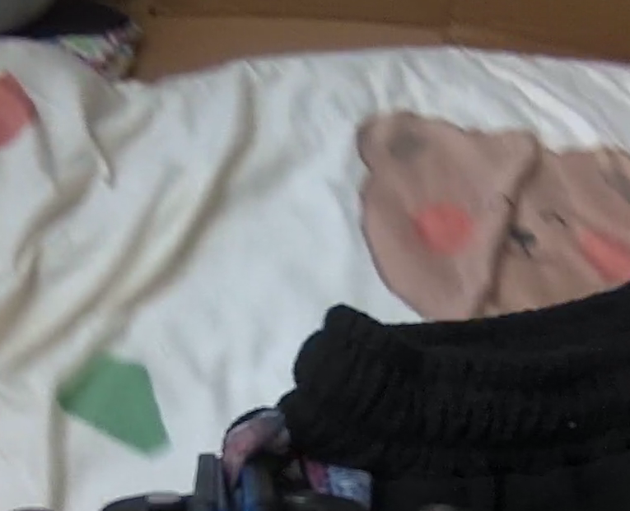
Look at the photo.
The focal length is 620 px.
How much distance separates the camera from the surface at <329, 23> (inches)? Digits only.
22.0
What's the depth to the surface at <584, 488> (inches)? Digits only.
6.2
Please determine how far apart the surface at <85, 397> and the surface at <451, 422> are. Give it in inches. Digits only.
6.9
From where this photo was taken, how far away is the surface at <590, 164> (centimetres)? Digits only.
37.9
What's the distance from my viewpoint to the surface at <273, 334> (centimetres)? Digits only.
28.5
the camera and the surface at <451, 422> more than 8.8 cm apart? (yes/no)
Yes.
